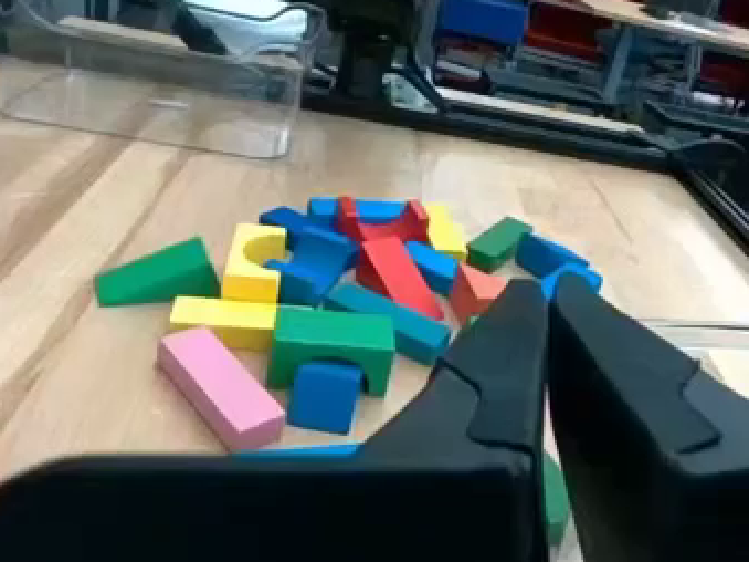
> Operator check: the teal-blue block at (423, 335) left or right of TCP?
I'm going with left.
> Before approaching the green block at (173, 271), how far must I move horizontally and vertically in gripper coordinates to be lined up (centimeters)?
The sideways and vertical offset from the gripper's axis to the green block at (173, 271) is 18 cm left and 13 cm down.
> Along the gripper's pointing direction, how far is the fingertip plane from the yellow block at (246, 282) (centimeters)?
Still 24 cm.
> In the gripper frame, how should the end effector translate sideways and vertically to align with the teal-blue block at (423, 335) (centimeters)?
It's 4 cm left and 16 cm down in the gripper's frame.
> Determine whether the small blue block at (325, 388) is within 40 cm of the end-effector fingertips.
Yes
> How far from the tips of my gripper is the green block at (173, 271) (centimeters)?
34 cm in a straight line.
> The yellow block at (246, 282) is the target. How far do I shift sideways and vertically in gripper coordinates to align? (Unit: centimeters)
Aligning the claw with the yellow block at (246, 282) in the end effector's frame takes 13 cm left and 13 cm down.
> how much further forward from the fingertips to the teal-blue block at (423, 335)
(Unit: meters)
0.25 m or so.
